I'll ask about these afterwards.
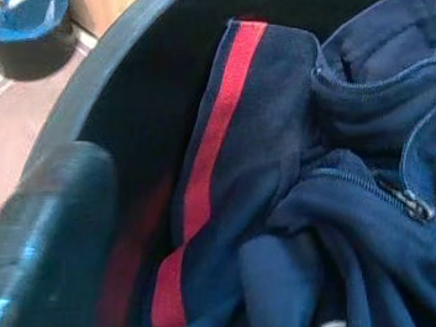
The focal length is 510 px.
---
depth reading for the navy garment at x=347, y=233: 17.9 cm
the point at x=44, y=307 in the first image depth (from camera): 6.6 cm
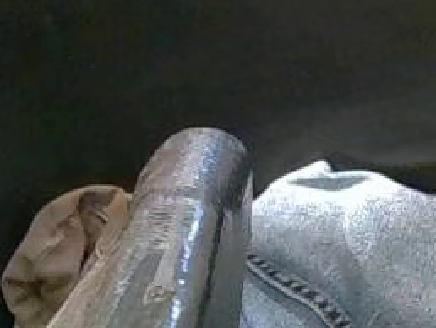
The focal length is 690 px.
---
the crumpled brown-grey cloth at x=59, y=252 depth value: 35.8 cm
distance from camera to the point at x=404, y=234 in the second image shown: 34.3 cm
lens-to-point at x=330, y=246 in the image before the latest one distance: 18.0 cm
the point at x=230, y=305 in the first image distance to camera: 17.8 cm
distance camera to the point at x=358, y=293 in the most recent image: 34.4 cm
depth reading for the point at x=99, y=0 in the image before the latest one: 99.7 cm
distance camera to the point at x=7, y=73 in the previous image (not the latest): 111.0 cm
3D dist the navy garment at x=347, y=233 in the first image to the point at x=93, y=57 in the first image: 10.5 cm
